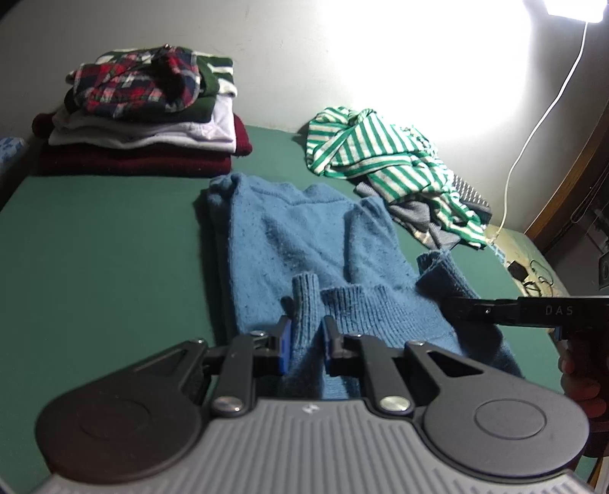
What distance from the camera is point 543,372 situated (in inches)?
10.92

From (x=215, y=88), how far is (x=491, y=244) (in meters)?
0.81

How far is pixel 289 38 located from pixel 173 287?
0.45m

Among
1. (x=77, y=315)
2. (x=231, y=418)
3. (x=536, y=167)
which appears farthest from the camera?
(x=536, y=167)

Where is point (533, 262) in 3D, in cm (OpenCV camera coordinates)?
(89.0, 4.5, 89.6)

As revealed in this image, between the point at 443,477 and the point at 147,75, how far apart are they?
15.79 inches

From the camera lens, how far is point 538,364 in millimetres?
287

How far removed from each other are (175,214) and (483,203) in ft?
1.75

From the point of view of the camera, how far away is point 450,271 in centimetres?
20.4

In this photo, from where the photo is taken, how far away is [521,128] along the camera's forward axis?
0.67 metres

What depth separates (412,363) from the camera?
0.08 m

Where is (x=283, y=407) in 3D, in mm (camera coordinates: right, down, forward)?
(-7, 36, 58)

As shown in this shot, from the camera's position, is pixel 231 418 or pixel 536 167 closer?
pixel 231 418

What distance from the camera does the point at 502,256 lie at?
71.6cm

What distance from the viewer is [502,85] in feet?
1.80

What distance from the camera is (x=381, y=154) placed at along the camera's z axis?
428mm

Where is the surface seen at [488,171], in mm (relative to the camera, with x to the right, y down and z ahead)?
(570, -264, 773)

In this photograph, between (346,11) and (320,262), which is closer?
(320,262)

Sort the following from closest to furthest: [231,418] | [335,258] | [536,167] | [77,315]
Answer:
1. [231,418]
2. [77,315]
3. [335,258]
4. [536,167]

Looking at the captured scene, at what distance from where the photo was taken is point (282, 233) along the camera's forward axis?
0.26m

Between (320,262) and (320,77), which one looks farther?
(320,77)

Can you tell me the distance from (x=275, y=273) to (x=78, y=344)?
0.17 meters

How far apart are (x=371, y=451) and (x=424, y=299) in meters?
0.18
